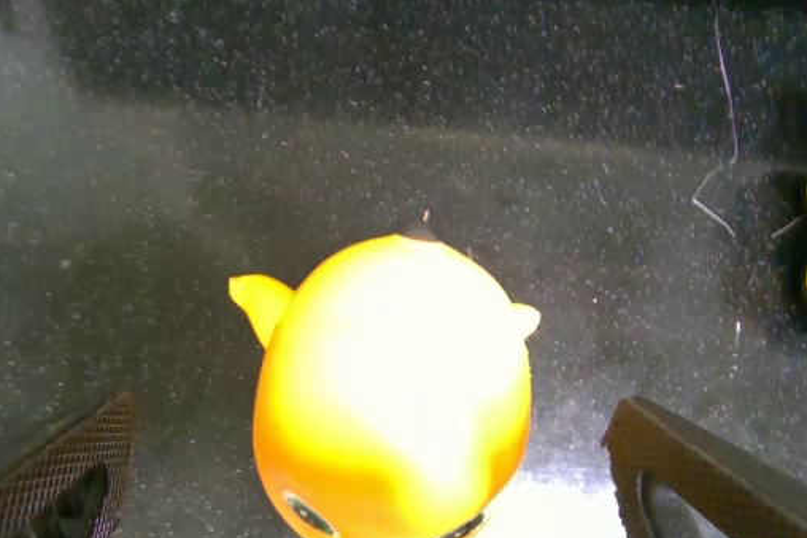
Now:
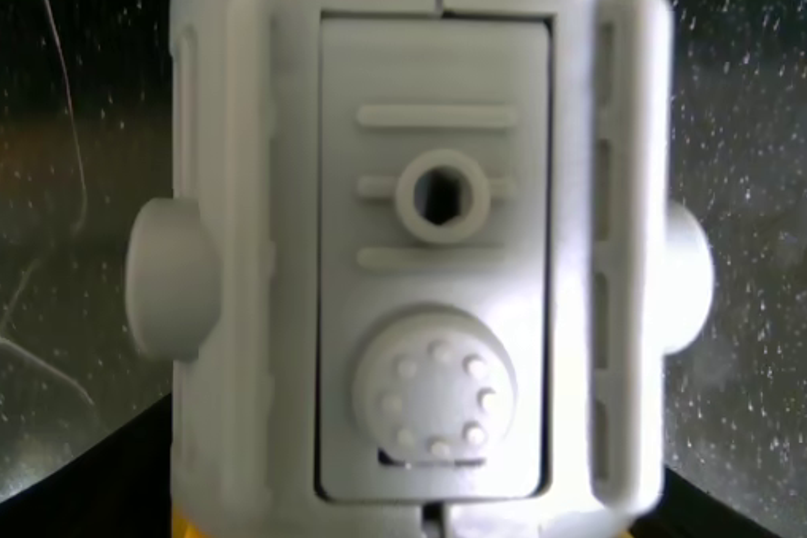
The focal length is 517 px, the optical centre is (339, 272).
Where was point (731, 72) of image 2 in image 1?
out of view
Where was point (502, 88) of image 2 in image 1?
out of view
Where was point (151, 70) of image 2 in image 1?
[771, 119]
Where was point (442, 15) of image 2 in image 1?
out of view
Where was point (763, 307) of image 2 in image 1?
out of view
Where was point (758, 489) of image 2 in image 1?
out of view
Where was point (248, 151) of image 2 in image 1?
out of view
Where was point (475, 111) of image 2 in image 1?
out of view
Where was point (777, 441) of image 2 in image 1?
out of view
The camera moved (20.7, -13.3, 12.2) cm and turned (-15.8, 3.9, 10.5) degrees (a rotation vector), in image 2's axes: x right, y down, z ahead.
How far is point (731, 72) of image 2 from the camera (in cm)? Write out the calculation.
In image 1: out of view, so can't triangulate
Depth ≈ 10.6 cm
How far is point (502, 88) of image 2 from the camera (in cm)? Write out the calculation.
In image 1: out of view, so can't triangulate
Depth ≈ 5.5 cm
